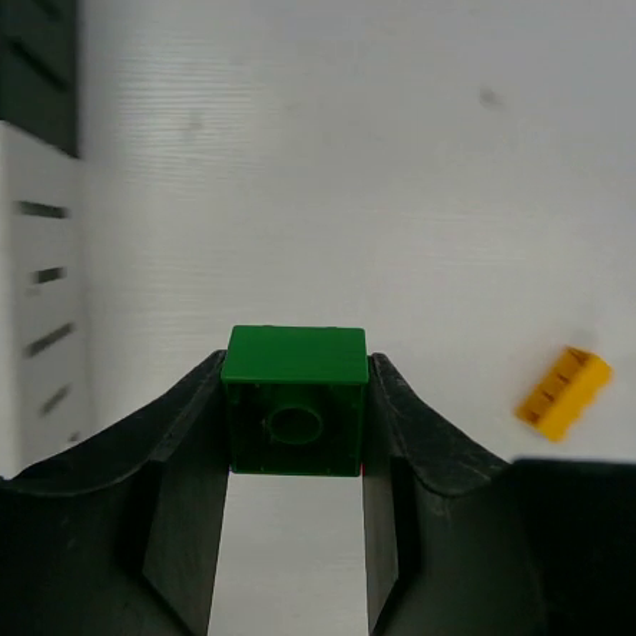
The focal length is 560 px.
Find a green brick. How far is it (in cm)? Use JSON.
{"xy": [295, 381], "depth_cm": 12.2}
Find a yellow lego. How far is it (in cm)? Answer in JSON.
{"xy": [579, 374], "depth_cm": 36.7}
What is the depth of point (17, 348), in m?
0.223
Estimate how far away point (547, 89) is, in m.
0.374
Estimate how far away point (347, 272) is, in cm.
36.8
